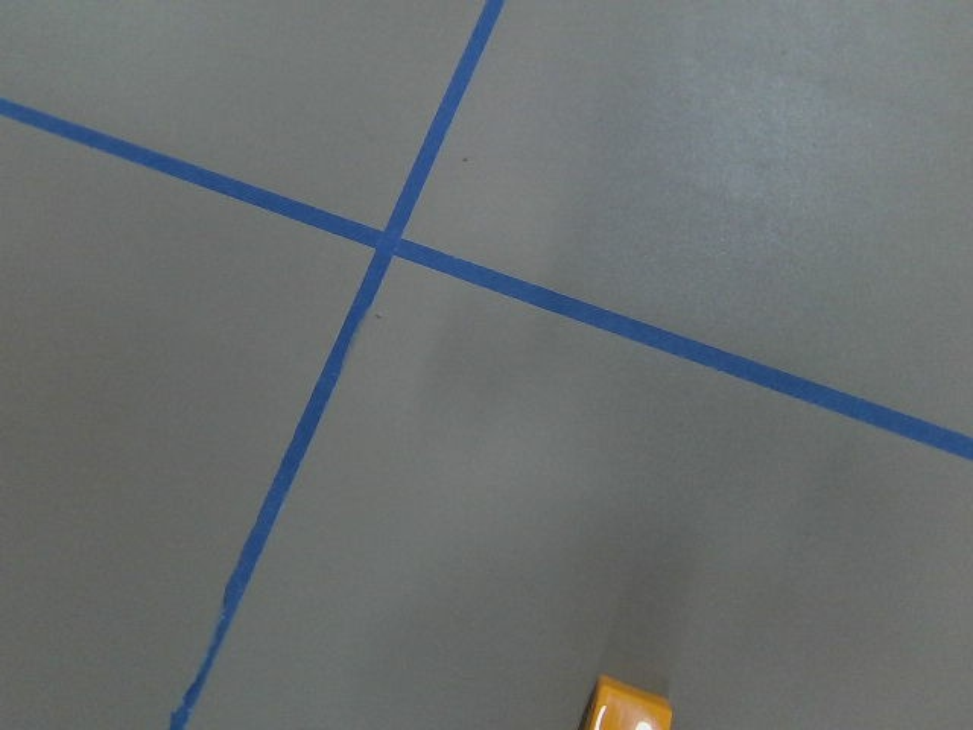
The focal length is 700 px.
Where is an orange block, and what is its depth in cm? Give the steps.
Pixel: (625, 707)
Opposite edges: (586, 702), (669, 702)
Apparent size = 669 − 586 = 83 px
True size ≈ 3.6 cm
Depth = focal length × true size ÷ apparent size = 700 × 3.6 ÷ 83 = 30.4 cm
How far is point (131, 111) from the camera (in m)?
0.41
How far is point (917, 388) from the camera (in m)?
0.33
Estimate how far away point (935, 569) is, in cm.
31.2
